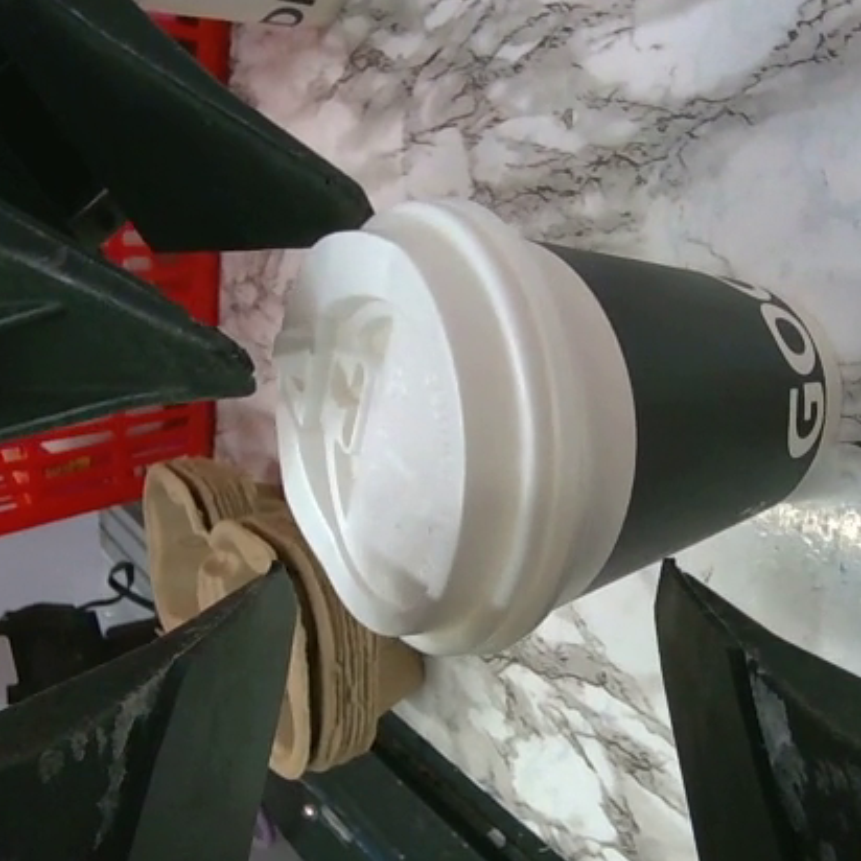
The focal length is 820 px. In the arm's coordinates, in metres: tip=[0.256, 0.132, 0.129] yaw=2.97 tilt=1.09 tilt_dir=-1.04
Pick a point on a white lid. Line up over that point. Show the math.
White lid: at (456, 425)
Where the gripper would land: (473, 589)
Gap right in the picture ≈ 0.010 m, ignoring height (the point only appears left of the landing spot because of the viewpoint)
Gap up in the picture ≈ 0.031 m
Picture right, in the arm's axes = (cos(yaw), sin(yaw)) = (cos(2.97), sin(2.97)) = (-0.985, 0.171)
Picture up, in the arm's axes = (-sin(yaw), cos(yaw)) = (-0.171, -0.985)
Move = gap right × picture right + gap up × picture up = 0.010 × (-0.985, 0.171) + 0.031 × (-0.171, -0.985) = (-0.015, -0.029) m
Goal = tip + move = (0.256, 0.132) + (-0.015, -0.029) = (0.241, 0.103) m
Length of the move = √((-0.015)² + (-0.029)²) = 0.033 m
Lined up before moving (within 0.02 m)? 0.033 ≥ 0.02, so no
